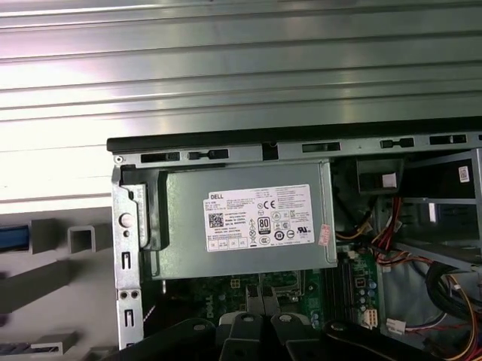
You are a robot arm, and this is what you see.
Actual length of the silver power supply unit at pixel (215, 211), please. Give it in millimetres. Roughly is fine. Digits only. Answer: 137
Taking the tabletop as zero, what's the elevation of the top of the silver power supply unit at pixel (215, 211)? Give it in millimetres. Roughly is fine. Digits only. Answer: 169
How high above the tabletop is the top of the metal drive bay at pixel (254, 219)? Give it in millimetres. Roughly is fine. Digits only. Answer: 157
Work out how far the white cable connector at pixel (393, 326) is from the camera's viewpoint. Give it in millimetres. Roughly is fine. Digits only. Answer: 352
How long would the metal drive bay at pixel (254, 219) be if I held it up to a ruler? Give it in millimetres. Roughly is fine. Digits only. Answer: 78
